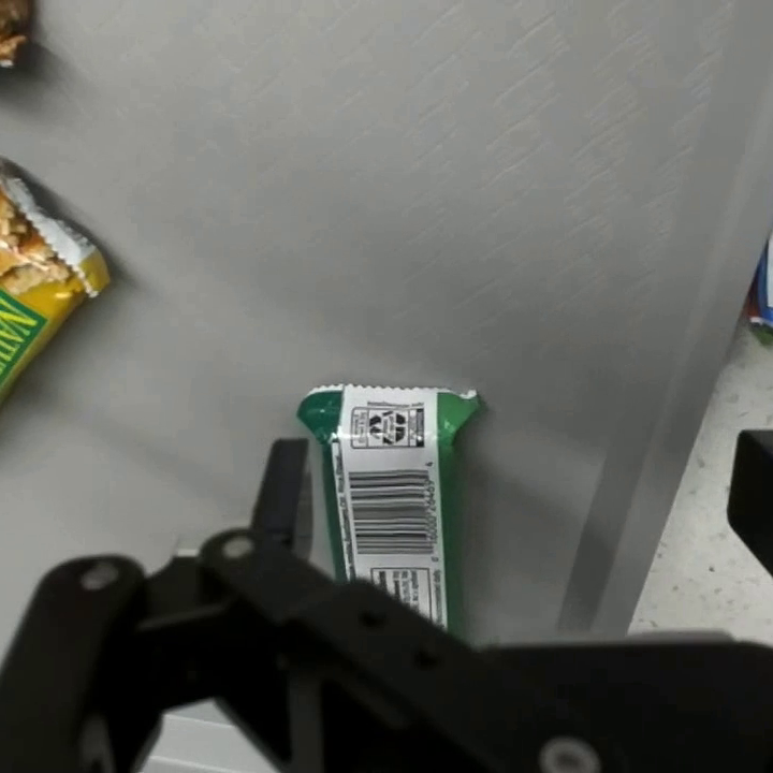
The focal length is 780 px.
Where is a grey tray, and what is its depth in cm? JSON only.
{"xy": [407, 191], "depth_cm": 22.2}
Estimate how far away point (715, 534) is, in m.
0.266
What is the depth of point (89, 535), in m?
0.296
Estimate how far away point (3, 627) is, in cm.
32.6
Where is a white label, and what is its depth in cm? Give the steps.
Pixel: (389, 420)
Endpoints: (339, 508), (439, 504)
Apparent span = sqrt((439 - 339)**2 + (508 - 504)**2) = 100 px
Physical span ~ 3.2 cm
Distance from the camera = focal length * physical span / apparent span = 780 * 3.2 / 100 = 25.0 cm
